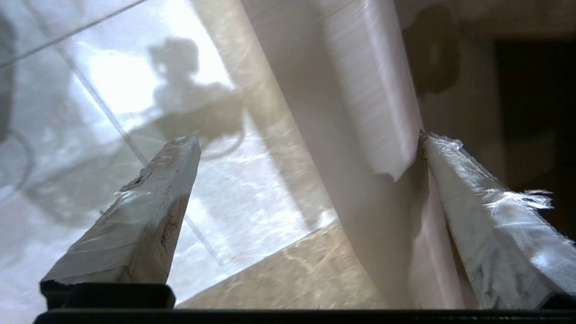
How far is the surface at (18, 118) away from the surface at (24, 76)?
2.9 inches.
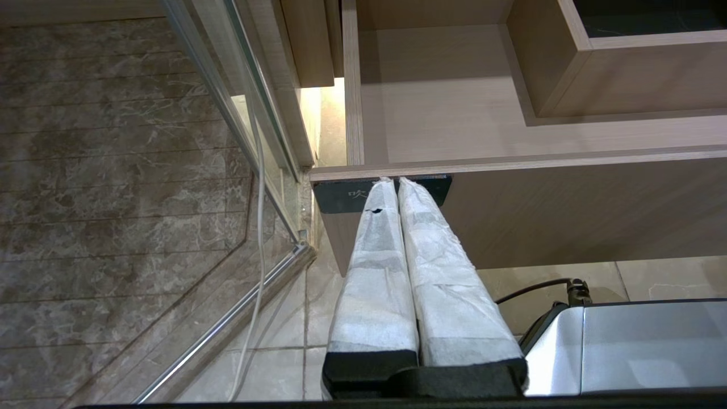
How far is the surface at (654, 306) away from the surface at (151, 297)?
27.9 inches.
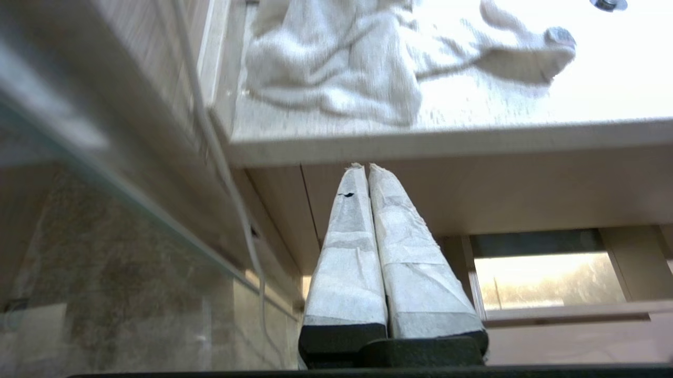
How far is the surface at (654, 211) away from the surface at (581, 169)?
12.2 inches.
